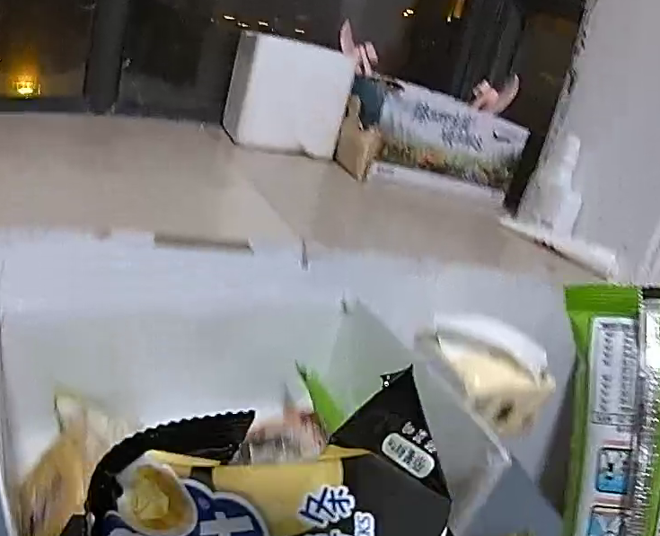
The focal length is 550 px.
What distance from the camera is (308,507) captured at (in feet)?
0.291

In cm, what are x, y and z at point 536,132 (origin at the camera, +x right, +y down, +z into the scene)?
(38.8, -26.6, 97.2)

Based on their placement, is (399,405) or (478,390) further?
(478,390)

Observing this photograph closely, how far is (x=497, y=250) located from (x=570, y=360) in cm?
21.6

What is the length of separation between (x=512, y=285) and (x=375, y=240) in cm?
18.4

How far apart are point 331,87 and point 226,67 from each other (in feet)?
0.763

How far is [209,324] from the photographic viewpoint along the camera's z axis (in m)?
0.398

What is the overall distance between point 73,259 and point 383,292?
1.001ft

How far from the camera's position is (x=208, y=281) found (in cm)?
48.5

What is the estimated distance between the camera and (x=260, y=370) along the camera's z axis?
443 mm

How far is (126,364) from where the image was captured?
0.376 meters

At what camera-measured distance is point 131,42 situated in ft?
2.815

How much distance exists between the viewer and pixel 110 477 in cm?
8.7

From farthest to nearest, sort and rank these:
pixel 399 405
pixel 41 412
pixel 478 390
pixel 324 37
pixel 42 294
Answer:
1. pixel 324 37
2. pixel 478 390
3. pixel 42 294
4. pixel 41 412
5. pixel 399 405

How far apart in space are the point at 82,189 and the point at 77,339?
0.731 ft

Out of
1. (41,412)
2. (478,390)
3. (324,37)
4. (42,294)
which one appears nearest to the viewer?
(41,412)

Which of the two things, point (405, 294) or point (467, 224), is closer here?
point (405, 294)

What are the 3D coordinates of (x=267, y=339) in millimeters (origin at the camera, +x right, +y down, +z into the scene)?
(-50, 57, 433)

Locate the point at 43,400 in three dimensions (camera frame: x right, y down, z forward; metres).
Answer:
(-0.206, 0.091, 0.352)

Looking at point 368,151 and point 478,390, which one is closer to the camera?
point 478,390

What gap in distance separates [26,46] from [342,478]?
3.111 ft

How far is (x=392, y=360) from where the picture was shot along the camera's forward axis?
41.6 cm

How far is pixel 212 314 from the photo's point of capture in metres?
0.397
